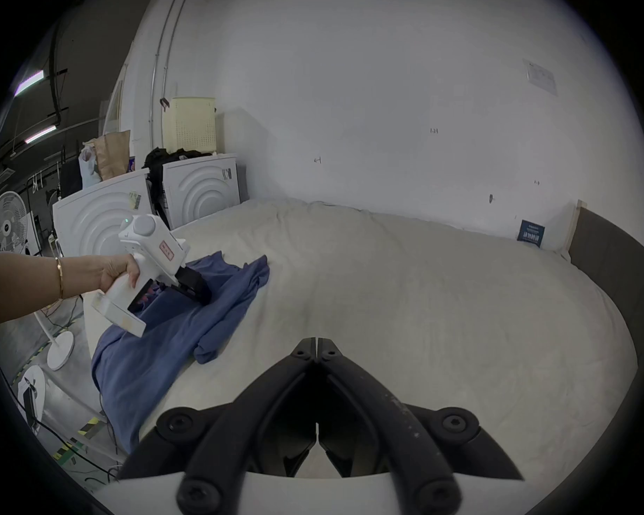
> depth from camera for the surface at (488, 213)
0.754 metres
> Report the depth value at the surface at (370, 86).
0.757 metres
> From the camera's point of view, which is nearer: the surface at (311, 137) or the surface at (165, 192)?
the surface at (165, 192)
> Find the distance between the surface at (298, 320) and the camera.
0.332 metres
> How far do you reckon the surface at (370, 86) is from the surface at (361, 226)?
0.764 metres
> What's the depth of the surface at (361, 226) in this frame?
0.765 metres
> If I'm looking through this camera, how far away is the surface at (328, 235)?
0.670 metres
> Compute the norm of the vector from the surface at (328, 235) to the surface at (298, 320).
0.390 metres
